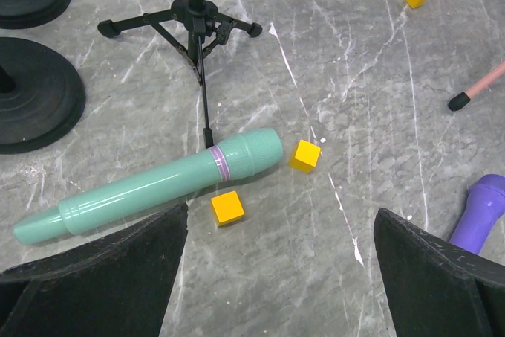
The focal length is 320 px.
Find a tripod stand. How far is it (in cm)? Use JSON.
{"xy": [192, 11], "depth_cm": 28.3}
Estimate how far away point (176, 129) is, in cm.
33.9
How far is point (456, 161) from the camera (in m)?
0.448
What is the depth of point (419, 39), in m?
0.507
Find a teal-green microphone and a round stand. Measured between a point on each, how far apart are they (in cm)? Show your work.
Teal-green microphone: pixel (249, 152), depth ≈ 31.1 cm
Round stand: pixel (33, 97), depth ≈ 28.8 cm
Offset across the image ≈ 20.0 cm
Depth offset = 31.1 − 28.8 = 2.3 cm
Straight-line distance = √(offset across the image² + depth offset²) = √(20.0² + 2.3²) = 20.1 cm
